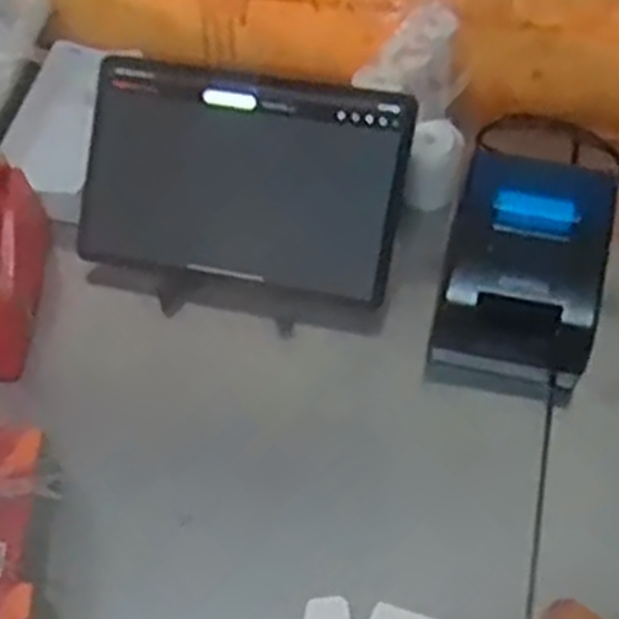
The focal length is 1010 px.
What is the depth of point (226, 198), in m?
0.784
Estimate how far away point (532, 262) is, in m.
0.708
